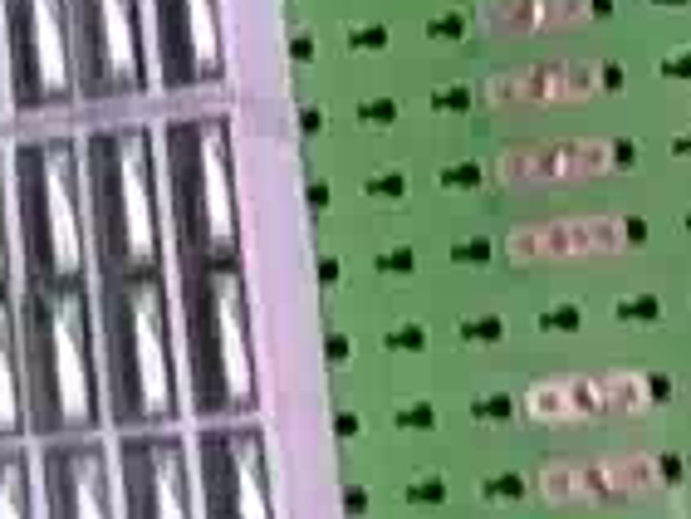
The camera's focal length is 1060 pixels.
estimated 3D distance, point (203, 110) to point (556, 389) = 28.7 cm
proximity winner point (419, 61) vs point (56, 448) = Point (56, 448)
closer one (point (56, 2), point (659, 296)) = Point (56, 2)
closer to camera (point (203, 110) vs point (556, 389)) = Point (203, 110)
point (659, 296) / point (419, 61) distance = 21.6 cm
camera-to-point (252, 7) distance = 61.0 cm
